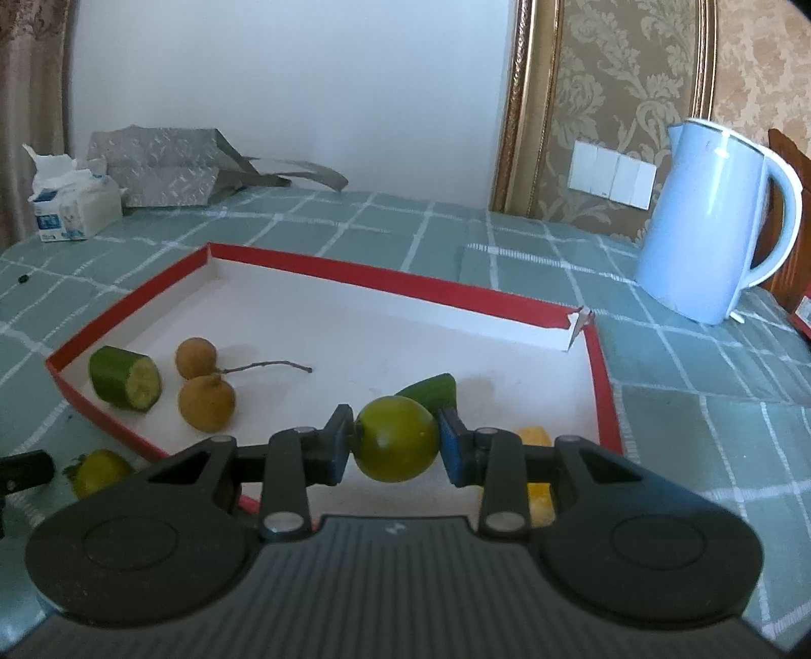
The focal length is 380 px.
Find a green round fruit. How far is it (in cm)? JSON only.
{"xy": [397, 445], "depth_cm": 12.0}
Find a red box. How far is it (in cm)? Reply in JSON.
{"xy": [385, 276], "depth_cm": 28.2}
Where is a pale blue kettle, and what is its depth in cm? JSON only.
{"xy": [710, 223], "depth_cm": 30.7}
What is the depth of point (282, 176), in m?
0.61
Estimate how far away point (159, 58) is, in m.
0.63
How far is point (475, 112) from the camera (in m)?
0.64
